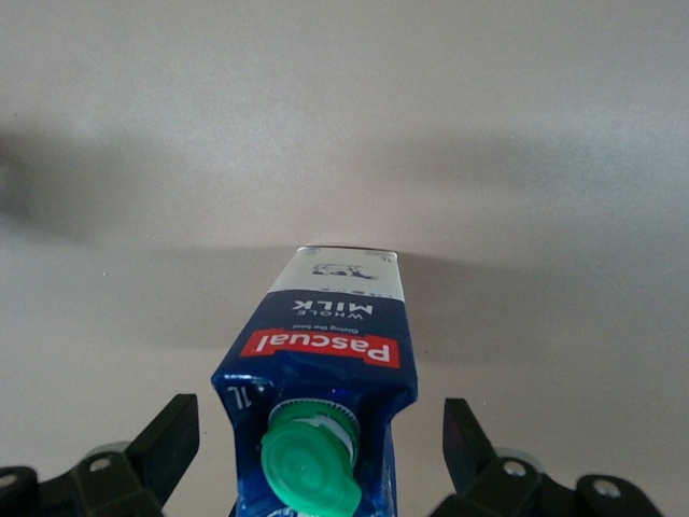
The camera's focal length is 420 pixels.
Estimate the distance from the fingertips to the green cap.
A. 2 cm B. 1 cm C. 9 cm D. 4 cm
D
